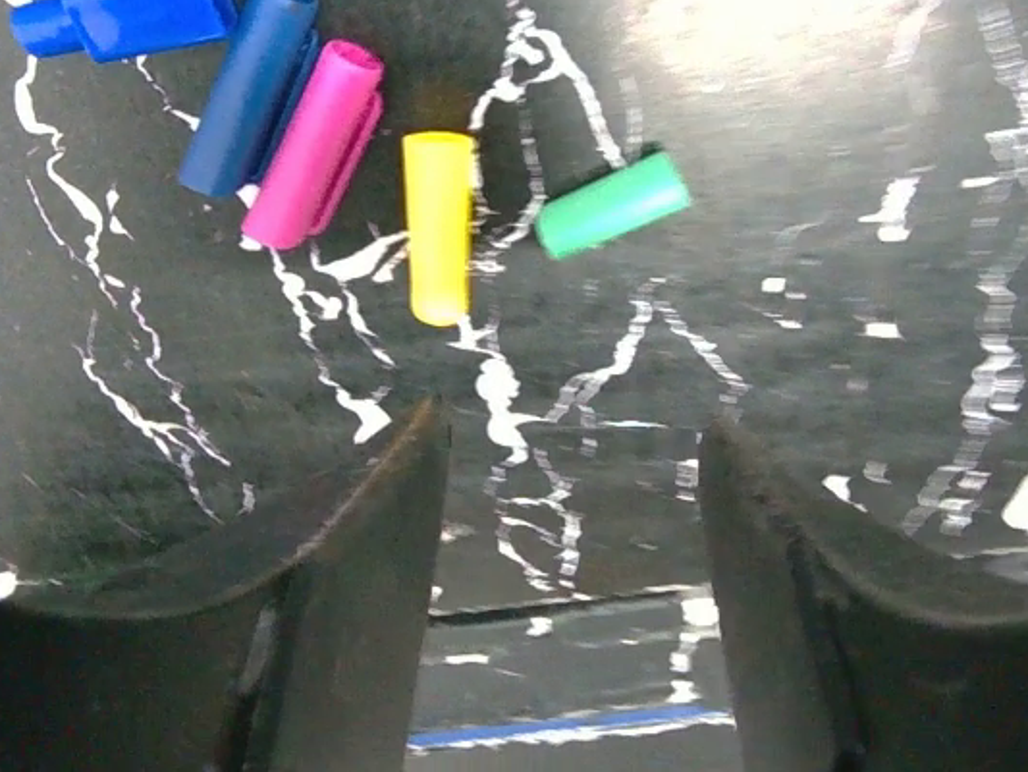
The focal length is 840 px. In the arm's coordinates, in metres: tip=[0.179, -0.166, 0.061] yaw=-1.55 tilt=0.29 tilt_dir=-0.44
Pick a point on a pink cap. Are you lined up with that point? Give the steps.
Pink cap: at (338, 110)
Going straight down, the gripper lands at: (546, 276)
Gap right in the image ≈ -0.037 m
Gap up in the image ≈ 0.046 m
Image right, in the arm's axes = (cos(yaw), sin(yaw)) = (cos(-1.55), sin(-1.55)) = (0.021, -1.000)
Image up, in the arm's axes = (-sin(yaw), cos(yaw)) = (1.000, 0.021)
Move = gap right × image right + gap up × image up = -0.037 × (0.021, -1.000) + 0.046 × (1.000, 0.021) = (0.045, 0.038) m
New position = tip + move = (0.179, -0.166) + (0.045, 0.038) = (0.224, -0.128) m
Length of the move = √(0.045² + 0.038²) = 0.059 m
Lined up (within 0.02 m)? 0.059 ≥ 0.02, so no
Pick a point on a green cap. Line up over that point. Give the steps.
Green cap: at (639, 193)
Going straight down, the gripper lands at: (546, 276)
Gap right in the image ≈ 0.018 m
Gap up in the image ≈ 0.024 m
Image right, in the arm's axes = (cos(yaw), sin(yaw)) = (cos(-1.55), sin(-1.55)) = (0.021, -1.000)
Image up, in the arm's axes = (-sin(yaw), cos(yaw)) = (1.000, 0.021)
Move = gap right × image right + gap up × image up = 0.018 × (0.021, -1.000) + 0.024 × (1.000, 0.021) = (0.024, -0.017) m
New position = tip + move = (0.179, -0.166) + (0.024, -0.017) = (0.203, -0.183) m
Length of the move = √(0.024² + (-0.017)²) = 0.029 m
Already lined up (within 0.02 m)? 0.029 ≥ 0.02, so no
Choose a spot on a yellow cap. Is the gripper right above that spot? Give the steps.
Yellow cap: at (440, 153)
Going straight down, the gripper lands at: (546, 276)
Gap right in the image ≈ -0.020 m
Gap up in the image ≈ 0.037 m
Image right, in the arm's axes = (cos(yaw), sin(yaw)) = (cos(-1.55), sin(-1.55)) = (0.021, -1.000)
Image up, in the arm's axes = (-sin(yaw), cos(yaw)) = (1.000, 0.021)
Move = gap right × image right + gap up × image up = -0.020 × (0.021, -1.000) + 0.037 × (1.000, 0.021) = (0.037, 0.021) m
New position = tip + move = (0.179, -0.166) + (0.037, 0.021) = (0.216, -0.145) m
Length of the move = √(0.037² + 0.021²) = 0.043 m
Lined up (within 0.02 m)? 0.043 ≥ 0.02, so no
